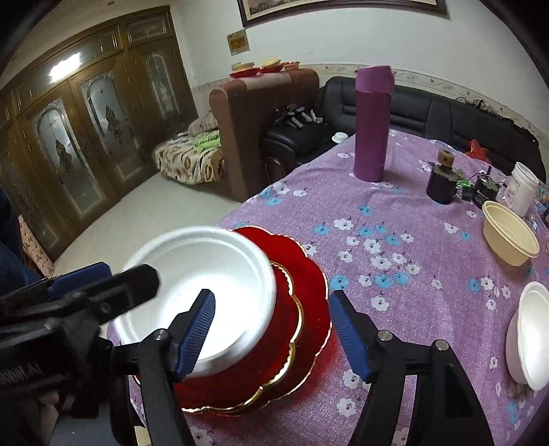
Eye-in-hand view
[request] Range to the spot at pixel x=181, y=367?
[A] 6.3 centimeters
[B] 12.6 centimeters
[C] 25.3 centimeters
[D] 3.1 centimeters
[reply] [A]
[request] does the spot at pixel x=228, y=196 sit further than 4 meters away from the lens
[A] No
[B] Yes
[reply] [A]
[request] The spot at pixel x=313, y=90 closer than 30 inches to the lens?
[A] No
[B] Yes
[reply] [A]
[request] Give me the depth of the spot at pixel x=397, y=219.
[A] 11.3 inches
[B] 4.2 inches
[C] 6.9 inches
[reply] [A]
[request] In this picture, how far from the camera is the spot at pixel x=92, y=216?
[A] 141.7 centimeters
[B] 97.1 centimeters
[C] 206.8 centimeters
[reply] [C]
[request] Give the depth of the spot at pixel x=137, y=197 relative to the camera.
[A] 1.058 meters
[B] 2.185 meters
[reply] [B]
